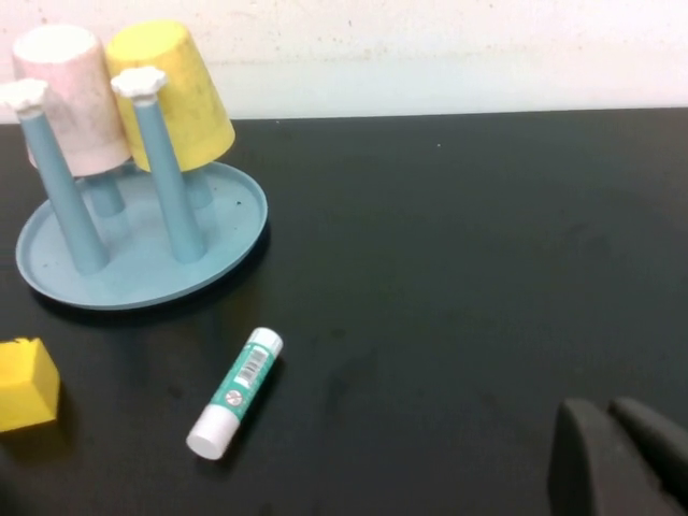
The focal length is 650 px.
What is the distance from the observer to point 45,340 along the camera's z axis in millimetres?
415

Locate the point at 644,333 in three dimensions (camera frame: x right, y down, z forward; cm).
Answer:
(18.7, 4.1, 39.6)

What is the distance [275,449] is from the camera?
13.61 inches

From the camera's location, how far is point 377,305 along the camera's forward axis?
424 millimetres

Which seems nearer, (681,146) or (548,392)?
(548,392)

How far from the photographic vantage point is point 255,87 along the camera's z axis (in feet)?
2.061

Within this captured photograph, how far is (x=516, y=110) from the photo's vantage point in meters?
0.635

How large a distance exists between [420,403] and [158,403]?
14.9 centimetres

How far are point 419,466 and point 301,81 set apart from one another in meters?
0.408

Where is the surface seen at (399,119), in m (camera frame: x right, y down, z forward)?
(0.060, -0.138, 0.611)

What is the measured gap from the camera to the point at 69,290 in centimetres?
44.0

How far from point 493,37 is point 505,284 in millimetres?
269

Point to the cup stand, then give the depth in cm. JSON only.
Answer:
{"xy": [141, 242], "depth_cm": 47.9}

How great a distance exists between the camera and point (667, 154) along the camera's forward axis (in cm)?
54.4

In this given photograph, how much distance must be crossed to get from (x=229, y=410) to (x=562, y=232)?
0.275 metres

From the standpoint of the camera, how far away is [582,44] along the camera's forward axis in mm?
590
